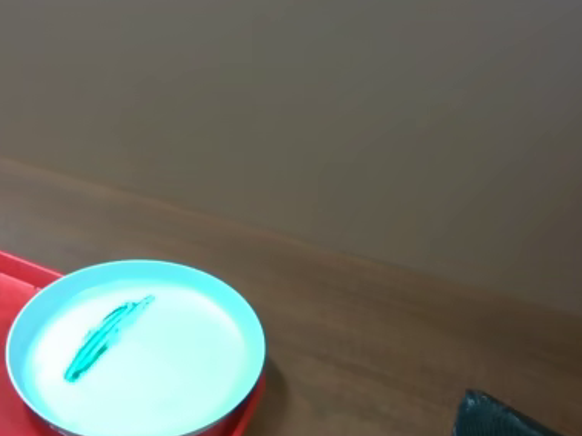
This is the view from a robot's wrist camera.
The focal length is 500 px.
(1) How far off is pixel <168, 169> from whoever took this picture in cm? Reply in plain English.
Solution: Estimated at 64.7cm.
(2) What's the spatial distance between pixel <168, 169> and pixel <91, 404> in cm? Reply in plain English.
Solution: My estimate is 38.9cm.
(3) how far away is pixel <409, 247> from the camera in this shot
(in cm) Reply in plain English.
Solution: Its depth is about 61.5cm.
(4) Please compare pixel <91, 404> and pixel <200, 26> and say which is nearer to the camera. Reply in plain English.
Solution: The closer one is pixel <91, 404>.
